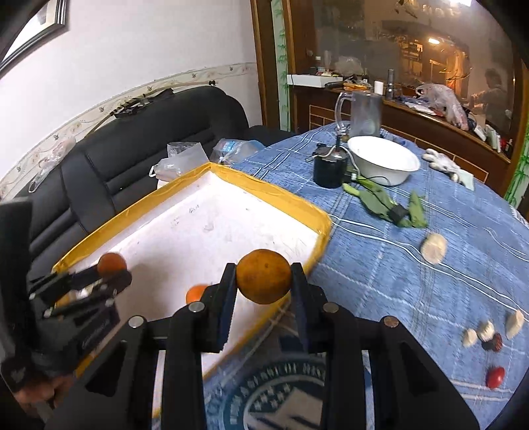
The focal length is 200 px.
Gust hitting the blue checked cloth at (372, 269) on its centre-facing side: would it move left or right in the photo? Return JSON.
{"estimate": "right"}

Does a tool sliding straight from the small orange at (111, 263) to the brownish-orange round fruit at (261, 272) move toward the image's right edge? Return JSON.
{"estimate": "yes"}

